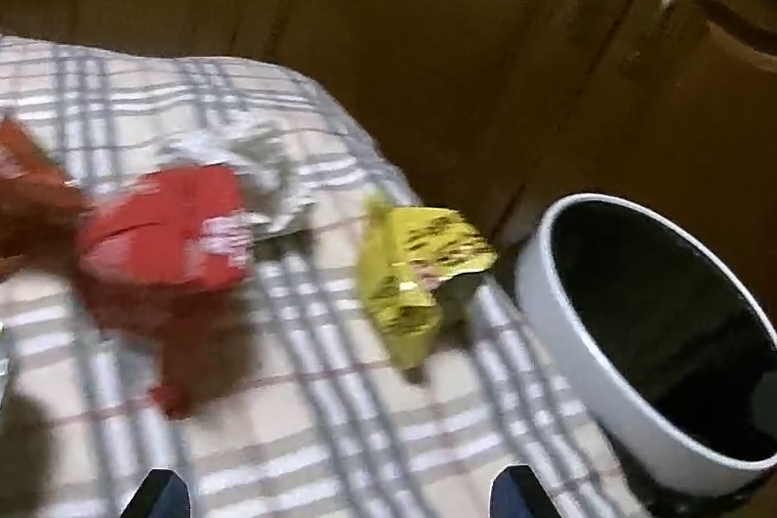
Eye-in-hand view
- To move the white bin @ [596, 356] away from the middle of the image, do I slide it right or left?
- Right.
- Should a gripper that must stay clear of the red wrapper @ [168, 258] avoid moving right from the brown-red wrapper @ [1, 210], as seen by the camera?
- Yes.
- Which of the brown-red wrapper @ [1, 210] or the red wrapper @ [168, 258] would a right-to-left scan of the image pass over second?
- The brown-red wrapper.
